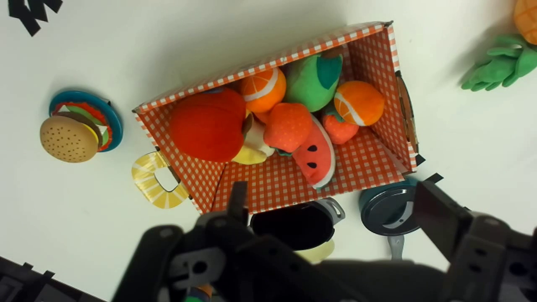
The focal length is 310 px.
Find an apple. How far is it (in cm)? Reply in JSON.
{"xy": [206, 126], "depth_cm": 28.6}
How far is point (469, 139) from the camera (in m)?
0.456
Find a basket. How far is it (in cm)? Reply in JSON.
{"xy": [256, 182], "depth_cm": 43.3}
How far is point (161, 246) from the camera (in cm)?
10.1
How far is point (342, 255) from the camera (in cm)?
61.6
